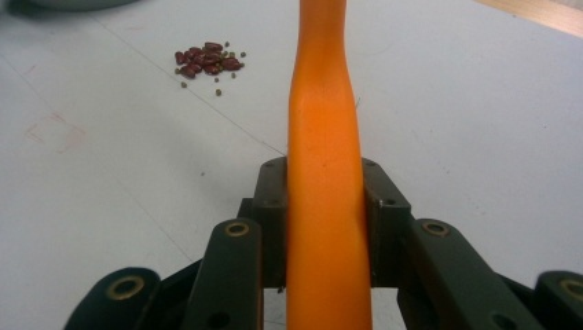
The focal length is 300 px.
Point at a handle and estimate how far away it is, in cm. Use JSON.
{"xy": [323, 103], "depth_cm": 10.2}
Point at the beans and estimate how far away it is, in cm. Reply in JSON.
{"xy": [206, 58], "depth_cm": 27.6}
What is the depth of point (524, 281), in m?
0.177
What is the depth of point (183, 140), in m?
0.233
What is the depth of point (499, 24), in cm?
30.9
